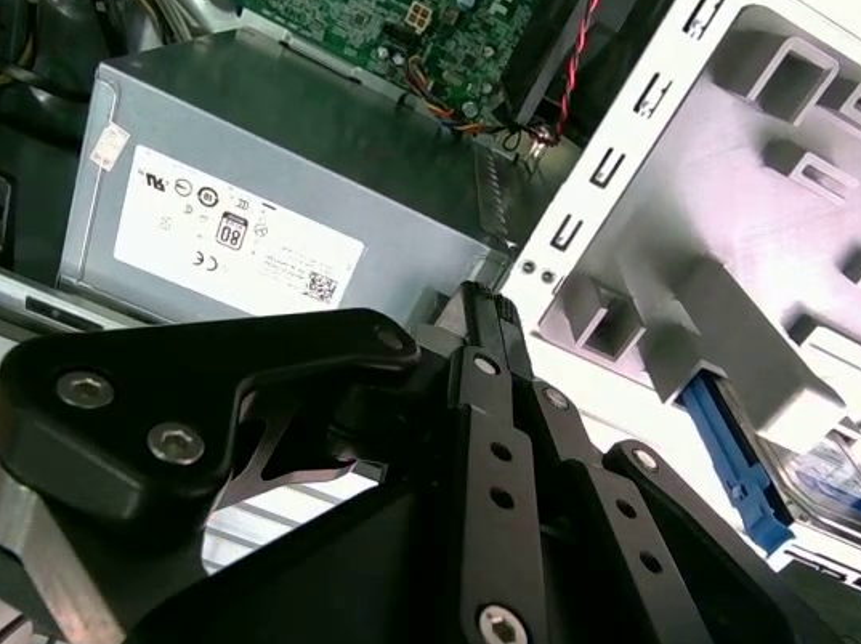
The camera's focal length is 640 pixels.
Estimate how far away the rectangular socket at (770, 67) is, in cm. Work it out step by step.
Real span ≈ 5.1 cm
Edge pixels: (729, 44), (820, 96)
Span in the image = sqrt((820 - 729)^2 + (96 - 44)^2) = 105 px
Depth = focal length * real span / span in the image = 640 * 5.1 / 105 = 31.1 cm
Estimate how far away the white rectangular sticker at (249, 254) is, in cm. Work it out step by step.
Real span ≈ 7.7 cm
Edge pixels: (125, 200), (342, 295)
Span in the image = sqrt((342 - 125)^2 + (295 - 200)^2) = 237 px
Depth = focal length * real span / span in the image = 640 * 7.7 / 237 = 20.8 cm
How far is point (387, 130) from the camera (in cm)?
27.5
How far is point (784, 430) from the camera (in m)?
0.263
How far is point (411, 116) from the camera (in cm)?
32.3
